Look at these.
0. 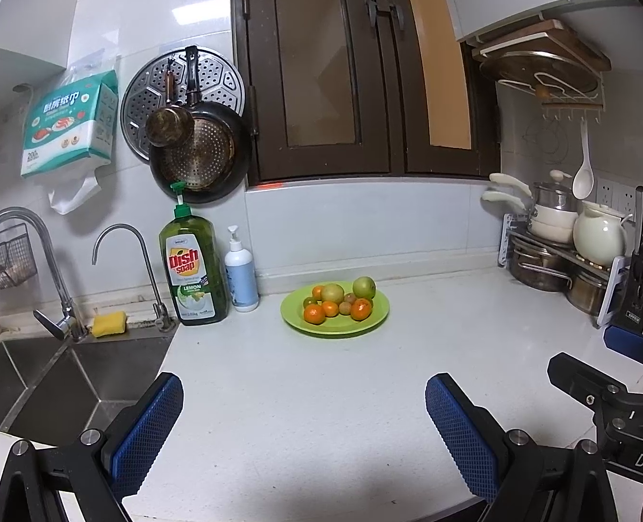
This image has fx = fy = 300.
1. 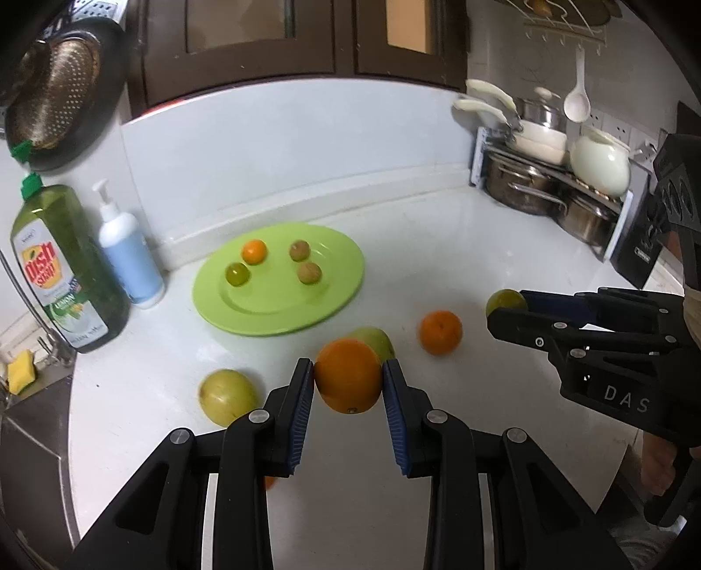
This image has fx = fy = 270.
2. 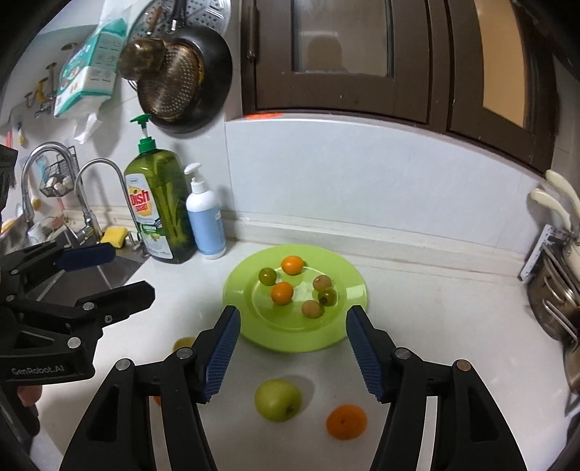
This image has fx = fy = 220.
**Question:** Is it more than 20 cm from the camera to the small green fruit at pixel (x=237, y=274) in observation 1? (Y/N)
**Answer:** Y

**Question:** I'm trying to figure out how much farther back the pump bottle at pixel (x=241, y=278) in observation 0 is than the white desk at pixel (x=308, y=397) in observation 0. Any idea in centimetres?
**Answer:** ~21.5 cm

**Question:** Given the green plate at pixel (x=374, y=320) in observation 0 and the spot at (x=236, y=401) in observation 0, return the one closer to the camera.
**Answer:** the spot at (x=236, y=401) in observation 0

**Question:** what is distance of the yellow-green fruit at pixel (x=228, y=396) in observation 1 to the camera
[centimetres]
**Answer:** ~17.3 cm

